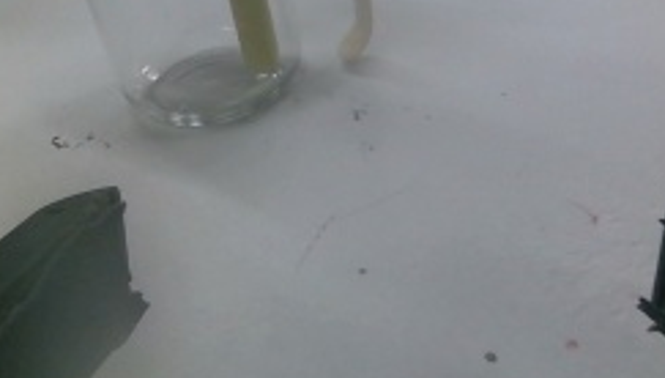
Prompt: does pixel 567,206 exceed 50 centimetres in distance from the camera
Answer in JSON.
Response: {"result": false}

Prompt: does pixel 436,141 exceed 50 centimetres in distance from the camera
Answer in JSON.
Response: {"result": false}

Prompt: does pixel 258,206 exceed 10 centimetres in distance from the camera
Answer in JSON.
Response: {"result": true}

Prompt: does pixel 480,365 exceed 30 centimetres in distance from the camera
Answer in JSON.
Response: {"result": false}

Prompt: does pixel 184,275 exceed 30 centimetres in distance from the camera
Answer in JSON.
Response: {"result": false}

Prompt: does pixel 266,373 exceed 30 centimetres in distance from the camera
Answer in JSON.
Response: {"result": false}

